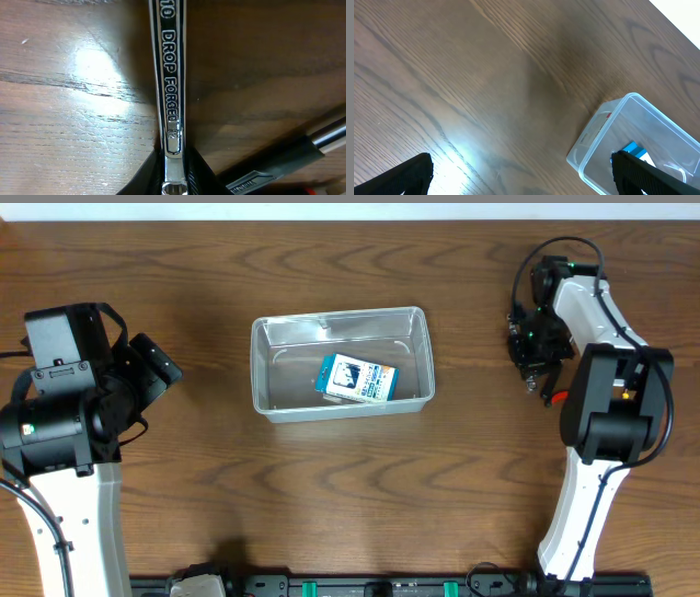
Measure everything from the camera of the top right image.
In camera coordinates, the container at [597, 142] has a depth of 29.8 centimeters.
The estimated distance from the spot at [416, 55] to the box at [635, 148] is 52.5 centimeters.
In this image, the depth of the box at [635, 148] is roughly 40.5 centimeters.
